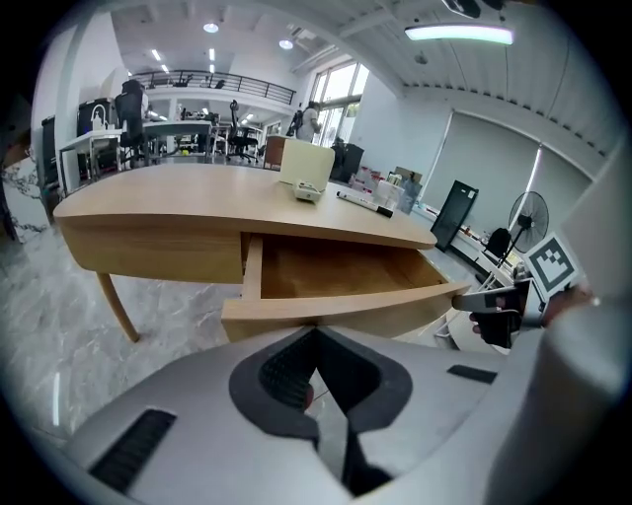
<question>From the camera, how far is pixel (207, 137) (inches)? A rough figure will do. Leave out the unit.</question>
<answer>44</answer>
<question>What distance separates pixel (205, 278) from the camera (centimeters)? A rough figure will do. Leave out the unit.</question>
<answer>20</answer>
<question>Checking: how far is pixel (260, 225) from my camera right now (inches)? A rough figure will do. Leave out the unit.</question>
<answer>6</answer>
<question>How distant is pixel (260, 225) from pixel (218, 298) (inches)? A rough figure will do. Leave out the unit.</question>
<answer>21</answer>
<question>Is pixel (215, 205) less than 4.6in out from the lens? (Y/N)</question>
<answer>N.</answer>
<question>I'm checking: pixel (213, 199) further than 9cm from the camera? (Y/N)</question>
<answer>Y.</answer>
